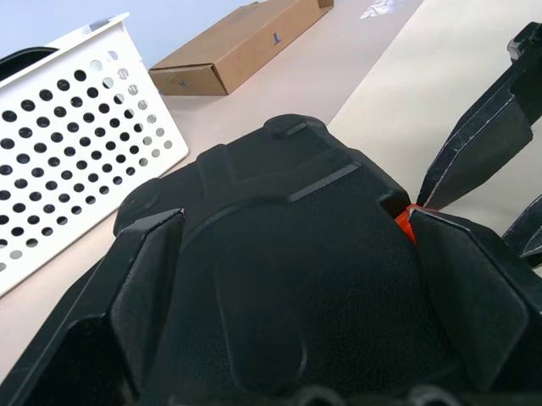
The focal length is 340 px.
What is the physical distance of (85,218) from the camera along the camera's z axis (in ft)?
0.973

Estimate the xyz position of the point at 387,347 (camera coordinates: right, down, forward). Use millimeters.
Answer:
(32, 39, 89)

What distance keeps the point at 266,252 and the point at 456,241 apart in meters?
0.065

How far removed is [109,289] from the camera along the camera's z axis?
0.061 meters

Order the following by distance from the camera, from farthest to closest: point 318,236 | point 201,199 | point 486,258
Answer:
point 201,199 → point 318,236 → point 486,258

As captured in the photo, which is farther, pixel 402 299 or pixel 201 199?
pixel 201 199

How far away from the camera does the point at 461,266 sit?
7.5cm

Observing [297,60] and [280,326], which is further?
[297,60]

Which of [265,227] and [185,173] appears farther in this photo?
[185,173]

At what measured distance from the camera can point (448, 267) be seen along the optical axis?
3.15 inches

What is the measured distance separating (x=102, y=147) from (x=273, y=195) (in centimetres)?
20.8

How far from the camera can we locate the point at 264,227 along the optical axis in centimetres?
13.4

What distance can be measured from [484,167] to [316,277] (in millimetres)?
74

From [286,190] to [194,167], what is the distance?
58 millimetres

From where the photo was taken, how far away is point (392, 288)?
0.097m

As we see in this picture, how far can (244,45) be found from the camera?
43.4cm

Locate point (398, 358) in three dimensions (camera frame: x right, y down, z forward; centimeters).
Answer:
(3.1, 3.8, 8.0)

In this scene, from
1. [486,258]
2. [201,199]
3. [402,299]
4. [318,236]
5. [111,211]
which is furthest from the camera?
[111,211]

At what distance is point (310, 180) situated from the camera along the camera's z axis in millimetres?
145

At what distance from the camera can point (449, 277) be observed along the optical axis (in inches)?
3.12

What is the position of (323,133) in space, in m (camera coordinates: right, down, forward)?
(0.028, -0.037, 0.172)

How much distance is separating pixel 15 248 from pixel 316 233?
271 millimetres
